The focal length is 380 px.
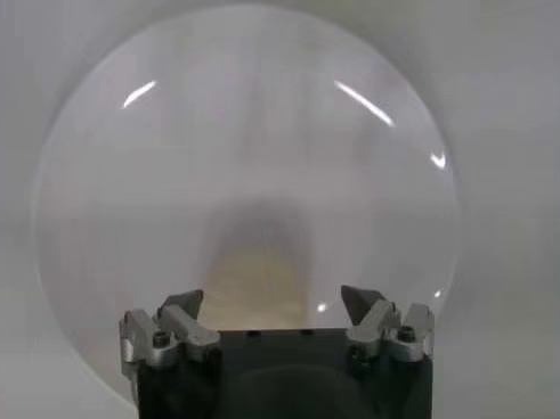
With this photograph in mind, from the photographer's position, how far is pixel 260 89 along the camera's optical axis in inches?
11.89

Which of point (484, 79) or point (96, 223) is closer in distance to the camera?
point (96, 223)

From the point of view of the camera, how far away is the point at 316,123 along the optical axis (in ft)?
1.00

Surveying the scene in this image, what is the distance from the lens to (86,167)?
0.28 metres

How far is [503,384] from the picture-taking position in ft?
1.02

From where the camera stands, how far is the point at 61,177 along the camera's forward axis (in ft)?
0.89

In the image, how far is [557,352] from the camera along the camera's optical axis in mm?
315

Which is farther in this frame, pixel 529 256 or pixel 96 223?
pixel 529 256

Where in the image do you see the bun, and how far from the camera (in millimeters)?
(260, 277), 295 millimeters

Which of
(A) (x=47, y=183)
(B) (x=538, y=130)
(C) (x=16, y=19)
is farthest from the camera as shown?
(B) (x=538, y=130)

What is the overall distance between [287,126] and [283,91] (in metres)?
0.03

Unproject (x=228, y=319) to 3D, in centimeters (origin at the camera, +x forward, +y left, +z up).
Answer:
(29.0, 4.0, -8.6)

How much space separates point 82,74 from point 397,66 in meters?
0.26

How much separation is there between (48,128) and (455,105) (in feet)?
1.11

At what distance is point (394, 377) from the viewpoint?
0.13m

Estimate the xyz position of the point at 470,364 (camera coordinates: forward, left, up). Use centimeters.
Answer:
(30.8, -15.5, -12.7)

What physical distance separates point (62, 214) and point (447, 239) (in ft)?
0.97

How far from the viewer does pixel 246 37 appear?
0.29 meters
